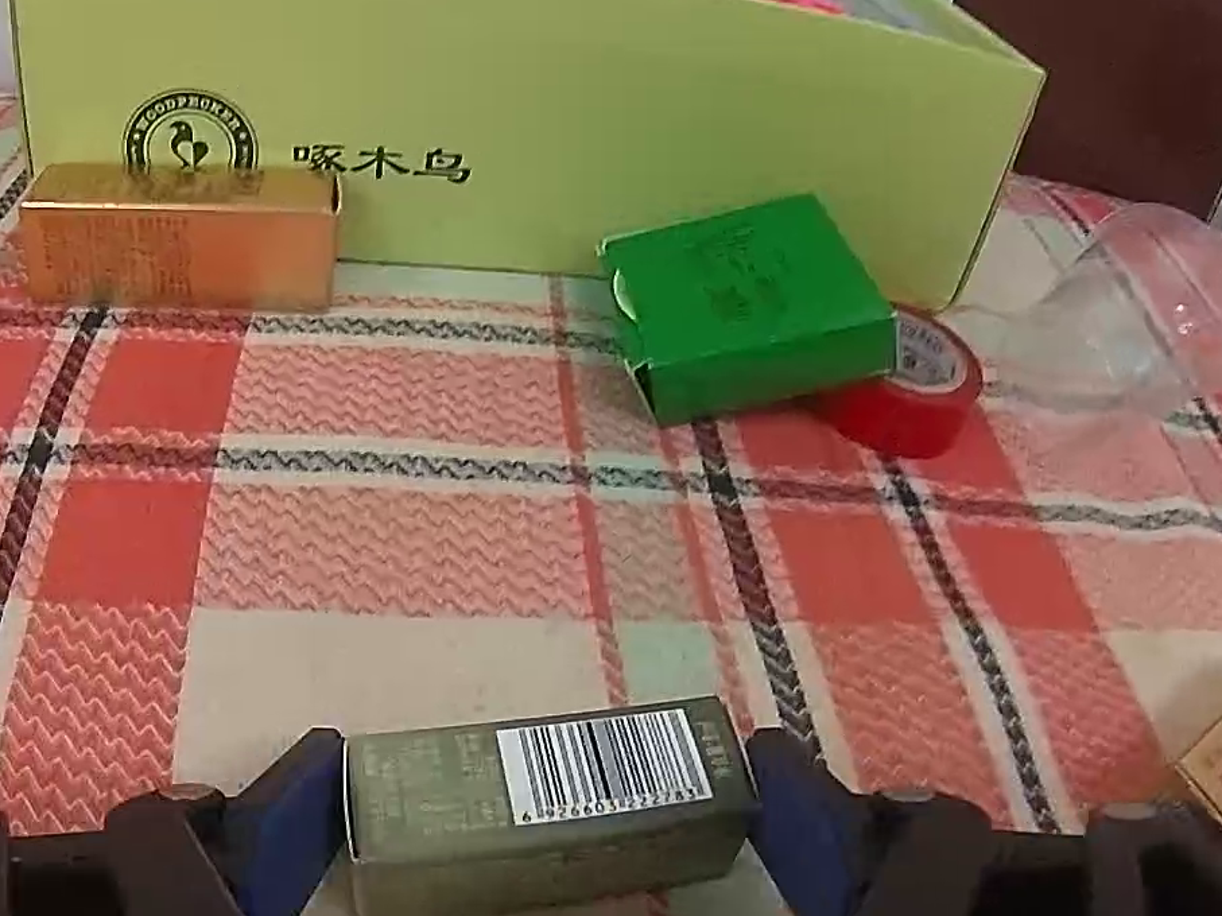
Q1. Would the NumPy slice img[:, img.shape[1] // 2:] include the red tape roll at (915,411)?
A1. Yes

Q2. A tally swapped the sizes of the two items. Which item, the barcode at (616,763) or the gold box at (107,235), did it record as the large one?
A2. The barcode

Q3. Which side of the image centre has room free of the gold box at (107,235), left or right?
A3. Right

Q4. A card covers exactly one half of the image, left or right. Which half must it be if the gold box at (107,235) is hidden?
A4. Left

